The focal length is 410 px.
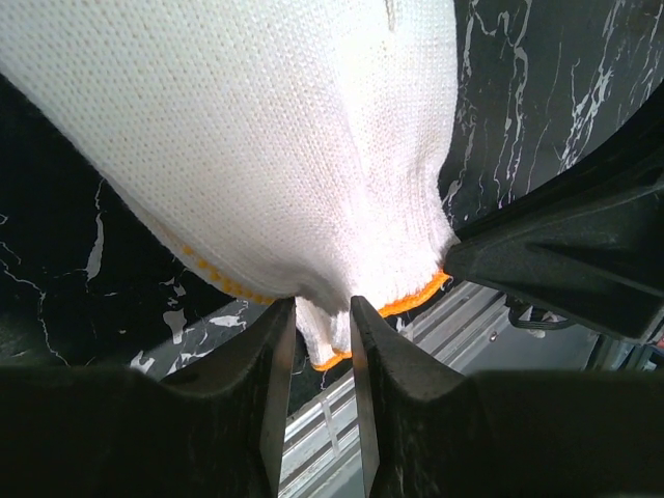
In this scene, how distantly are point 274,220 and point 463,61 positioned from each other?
13.2 cm

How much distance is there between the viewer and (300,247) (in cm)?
13.1

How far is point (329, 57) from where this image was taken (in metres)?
0.117

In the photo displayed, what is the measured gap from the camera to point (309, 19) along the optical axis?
4.34 inches

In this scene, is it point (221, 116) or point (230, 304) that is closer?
point (221, 116)

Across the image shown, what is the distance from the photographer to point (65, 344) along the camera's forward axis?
4.61 inches

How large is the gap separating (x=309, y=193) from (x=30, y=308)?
0.274 feet

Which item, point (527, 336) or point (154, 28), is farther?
point (527, 336)

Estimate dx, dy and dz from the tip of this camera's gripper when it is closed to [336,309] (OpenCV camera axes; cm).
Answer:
(0.6, 0.3, 0.8)

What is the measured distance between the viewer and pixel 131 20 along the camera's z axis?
0.087m

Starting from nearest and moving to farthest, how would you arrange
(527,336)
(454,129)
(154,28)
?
1. (154,28)
2. (454,129)
3. (527,336)

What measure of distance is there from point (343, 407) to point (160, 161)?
188 millimetres

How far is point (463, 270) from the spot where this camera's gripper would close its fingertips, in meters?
0.070

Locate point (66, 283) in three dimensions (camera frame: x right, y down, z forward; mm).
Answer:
(-71, 9, 111)

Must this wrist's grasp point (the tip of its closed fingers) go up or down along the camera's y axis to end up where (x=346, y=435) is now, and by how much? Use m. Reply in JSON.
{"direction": "down", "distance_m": 0.095}

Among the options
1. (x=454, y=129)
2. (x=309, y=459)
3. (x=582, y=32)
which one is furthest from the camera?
(x=582, y=32)

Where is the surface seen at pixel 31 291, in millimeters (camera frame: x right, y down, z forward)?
(-77, 10, 106)

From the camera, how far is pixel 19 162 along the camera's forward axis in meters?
0.094

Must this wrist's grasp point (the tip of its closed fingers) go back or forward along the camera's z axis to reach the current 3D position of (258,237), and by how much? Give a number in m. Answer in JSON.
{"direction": "back", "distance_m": 0.028}

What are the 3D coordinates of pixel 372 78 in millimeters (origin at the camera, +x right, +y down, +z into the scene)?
(16, -57, 132)

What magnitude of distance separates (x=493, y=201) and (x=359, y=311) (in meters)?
0.182

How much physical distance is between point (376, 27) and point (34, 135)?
0.100m

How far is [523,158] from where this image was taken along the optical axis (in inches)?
10.68

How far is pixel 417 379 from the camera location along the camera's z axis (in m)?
0.073

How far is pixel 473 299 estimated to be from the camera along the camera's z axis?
1.008 feet

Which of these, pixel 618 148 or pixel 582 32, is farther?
pixel 582 32

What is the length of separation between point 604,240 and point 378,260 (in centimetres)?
8.9
